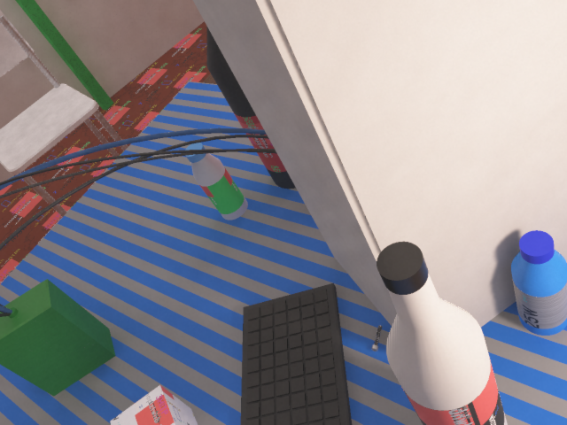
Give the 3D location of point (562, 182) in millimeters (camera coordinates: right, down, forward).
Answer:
(272, -29, 526)

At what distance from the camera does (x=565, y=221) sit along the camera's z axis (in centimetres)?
56.9

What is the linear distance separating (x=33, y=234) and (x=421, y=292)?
2681mm

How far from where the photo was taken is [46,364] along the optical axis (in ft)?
2.481

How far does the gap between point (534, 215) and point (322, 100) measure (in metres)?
0.300

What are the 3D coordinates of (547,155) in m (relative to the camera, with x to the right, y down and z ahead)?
(0.240, -0.052, 0.490)

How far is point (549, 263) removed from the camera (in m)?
0.505

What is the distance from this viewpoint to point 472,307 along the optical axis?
22.85 inches

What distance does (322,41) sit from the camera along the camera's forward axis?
32.8cm

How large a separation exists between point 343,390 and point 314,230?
0.262 metres

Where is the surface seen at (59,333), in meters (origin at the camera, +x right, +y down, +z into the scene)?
(-0.294, 0.159, 0.735)

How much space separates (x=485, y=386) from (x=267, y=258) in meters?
0.434

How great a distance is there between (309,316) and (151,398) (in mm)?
210

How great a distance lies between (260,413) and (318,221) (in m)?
0.234

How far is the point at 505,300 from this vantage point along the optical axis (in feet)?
1.982

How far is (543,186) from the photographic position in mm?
515

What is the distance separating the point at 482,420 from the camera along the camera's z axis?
44.9cm

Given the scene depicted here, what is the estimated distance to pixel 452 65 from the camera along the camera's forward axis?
1.255 feet
